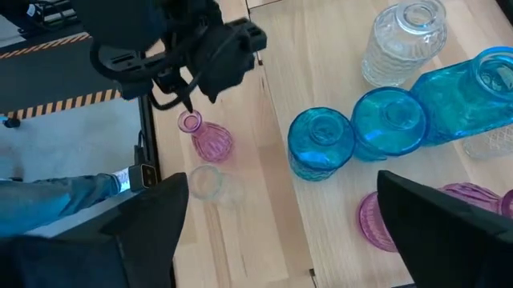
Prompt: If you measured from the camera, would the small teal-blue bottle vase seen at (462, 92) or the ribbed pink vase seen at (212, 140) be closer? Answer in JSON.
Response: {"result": "small teal-blue bottle vase"}

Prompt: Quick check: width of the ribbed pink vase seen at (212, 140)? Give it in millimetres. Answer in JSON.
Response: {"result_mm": 51}

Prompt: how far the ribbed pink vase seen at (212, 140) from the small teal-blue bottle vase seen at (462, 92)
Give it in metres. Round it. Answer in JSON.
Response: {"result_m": 0.32}

